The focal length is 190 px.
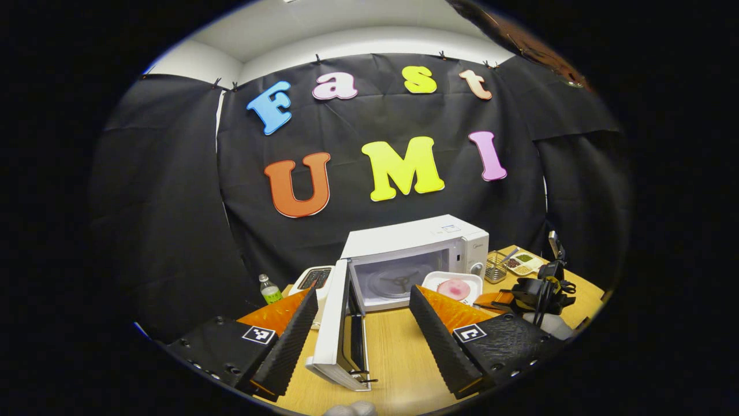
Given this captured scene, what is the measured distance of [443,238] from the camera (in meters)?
0.438

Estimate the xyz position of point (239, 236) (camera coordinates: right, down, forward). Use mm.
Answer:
(-607, 142, 713)

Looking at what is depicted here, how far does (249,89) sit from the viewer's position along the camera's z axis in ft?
2.100

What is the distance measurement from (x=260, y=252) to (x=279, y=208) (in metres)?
0.272

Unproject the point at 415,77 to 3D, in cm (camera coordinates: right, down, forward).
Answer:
(25.9, -81.3, 72.6)

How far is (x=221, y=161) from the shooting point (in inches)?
26.21

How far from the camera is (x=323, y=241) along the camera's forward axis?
2.502 feet

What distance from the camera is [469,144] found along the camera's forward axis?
0.747 metres

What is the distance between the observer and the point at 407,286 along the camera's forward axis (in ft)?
1.770

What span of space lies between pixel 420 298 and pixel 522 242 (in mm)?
1038

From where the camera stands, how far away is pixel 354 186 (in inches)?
30.33

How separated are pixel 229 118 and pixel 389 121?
84.1cm

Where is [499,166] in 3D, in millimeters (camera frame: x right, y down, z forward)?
(668, -253, 734)

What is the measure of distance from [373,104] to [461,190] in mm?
617

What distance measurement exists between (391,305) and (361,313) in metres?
0.091

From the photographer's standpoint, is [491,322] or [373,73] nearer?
[491,322]

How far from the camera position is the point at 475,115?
0.732 meters

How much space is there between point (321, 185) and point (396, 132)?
17.13 inches

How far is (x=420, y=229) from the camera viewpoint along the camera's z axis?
55.3 cm

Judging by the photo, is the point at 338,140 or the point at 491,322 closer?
the point at 491,322
